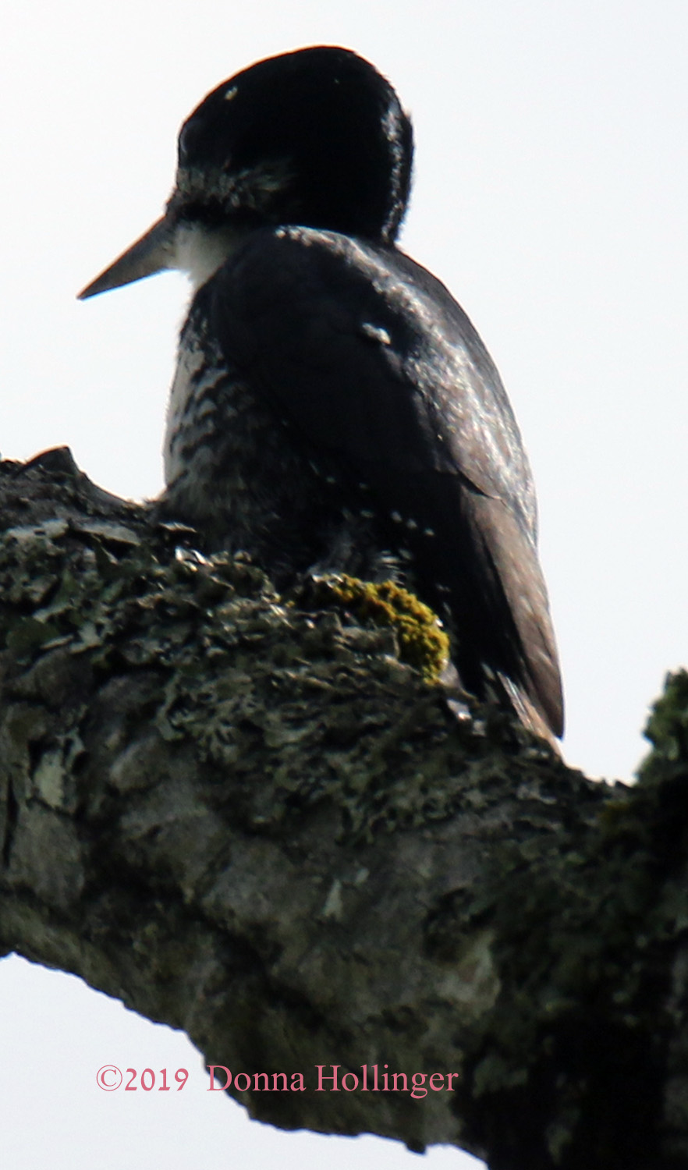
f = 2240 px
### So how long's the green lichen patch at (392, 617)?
32 millimeters

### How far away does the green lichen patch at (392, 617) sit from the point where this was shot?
474 millimeters

